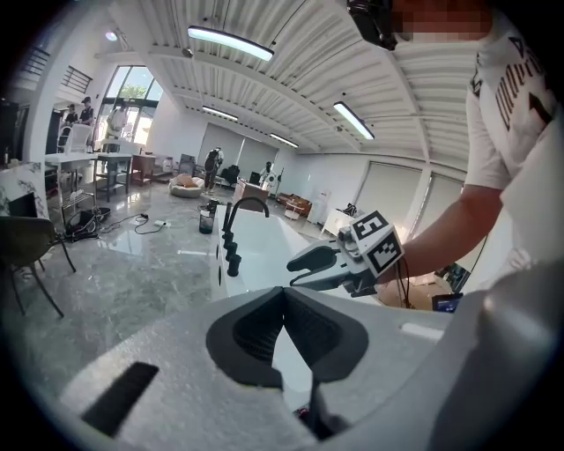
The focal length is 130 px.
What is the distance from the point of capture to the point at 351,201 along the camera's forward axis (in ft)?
12.864

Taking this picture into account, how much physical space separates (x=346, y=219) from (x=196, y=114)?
21.717 ft

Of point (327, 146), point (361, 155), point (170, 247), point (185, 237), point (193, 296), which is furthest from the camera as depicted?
point (327, 146)

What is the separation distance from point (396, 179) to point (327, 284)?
422.3 cm

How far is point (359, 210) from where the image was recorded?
3.711 meters

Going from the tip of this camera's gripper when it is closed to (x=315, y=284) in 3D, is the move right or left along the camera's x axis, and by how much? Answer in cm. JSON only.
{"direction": "right", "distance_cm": 4.8}

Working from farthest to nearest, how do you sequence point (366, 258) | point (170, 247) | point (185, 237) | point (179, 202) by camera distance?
1. point (179, 202)
2. point (185, 237)
3. point (170, 247)
4. point (366, 258)

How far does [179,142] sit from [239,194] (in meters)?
4.408

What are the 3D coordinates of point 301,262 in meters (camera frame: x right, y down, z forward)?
(0.037, 0.075, 0.248)

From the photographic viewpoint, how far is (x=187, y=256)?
1.218 m

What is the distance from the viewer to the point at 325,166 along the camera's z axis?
4.876 metres

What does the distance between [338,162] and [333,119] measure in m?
1.915

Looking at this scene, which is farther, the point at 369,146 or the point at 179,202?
the point at 369,146

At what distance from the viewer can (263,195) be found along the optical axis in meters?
2.493

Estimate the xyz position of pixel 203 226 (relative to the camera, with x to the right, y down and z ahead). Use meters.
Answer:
(-1.127, 0.053, 1.722)

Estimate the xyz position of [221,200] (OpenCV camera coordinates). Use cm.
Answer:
(-171.6, -64.2, 352.2)

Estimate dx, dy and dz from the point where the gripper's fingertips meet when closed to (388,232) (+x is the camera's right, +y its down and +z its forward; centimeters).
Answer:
(14.5, -4.0, 5.3)

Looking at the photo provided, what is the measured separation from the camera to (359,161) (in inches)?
146.92

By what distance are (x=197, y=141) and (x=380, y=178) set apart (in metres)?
6.589

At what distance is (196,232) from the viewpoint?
1.689 meters

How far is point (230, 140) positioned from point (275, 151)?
199.1 centimetres

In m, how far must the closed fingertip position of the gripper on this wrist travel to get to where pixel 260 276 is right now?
1.289

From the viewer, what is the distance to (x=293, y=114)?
3106mm

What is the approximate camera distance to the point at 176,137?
12.635 feet

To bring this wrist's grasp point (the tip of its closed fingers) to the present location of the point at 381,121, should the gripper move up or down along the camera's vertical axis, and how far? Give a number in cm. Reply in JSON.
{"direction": "up", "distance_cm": 215.1}

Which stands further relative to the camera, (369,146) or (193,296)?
(369,146)

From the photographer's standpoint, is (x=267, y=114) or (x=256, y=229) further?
(x=267, y=114)
